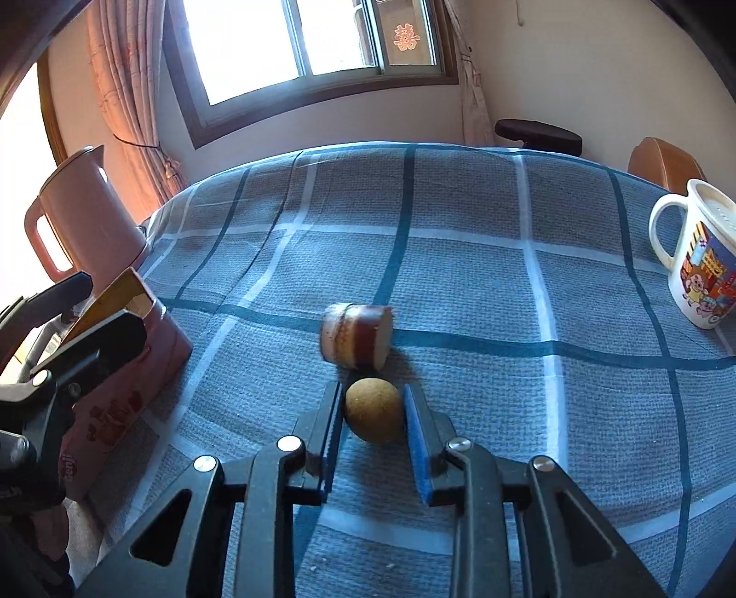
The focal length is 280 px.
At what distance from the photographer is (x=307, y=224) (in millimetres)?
254

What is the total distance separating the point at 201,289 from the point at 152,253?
0.666ft

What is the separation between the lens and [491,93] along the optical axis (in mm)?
1538

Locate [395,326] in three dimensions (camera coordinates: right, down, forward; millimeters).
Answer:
(15, 6, 166)

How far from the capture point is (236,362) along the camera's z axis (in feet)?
0.55

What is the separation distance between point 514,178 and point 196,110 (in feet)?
3.82

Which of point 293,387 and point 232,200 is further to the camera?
point 232,200

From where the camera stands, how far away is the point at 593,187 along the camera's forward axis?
0.579ft

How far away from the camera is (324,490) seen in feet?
0.22

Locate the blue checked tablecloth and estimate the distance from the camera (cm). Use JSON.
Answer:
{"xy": [460, 229], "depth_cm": 21.5}

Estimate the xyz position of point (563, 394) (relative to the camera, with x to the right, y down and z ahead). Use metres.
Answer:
(0.094, 0.038, 0.111)

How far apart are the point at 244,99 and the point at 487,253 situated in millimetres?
1254

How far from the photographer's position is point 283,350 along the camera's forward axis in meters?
0.17

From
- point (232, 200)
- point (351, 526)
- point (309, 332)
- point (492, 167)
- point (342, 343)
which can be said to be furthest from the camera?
point (232, 200)

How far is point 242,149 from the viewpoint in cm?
93.0

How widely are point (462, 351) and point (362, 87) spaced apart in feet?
5.12

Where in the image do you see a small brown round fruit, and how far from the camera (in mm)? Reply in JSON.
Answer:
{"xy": [374, 410], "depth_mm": 106}

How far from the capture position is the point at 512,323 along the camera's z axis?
0.496ft

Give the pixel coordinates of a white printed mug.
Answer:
(699,262)
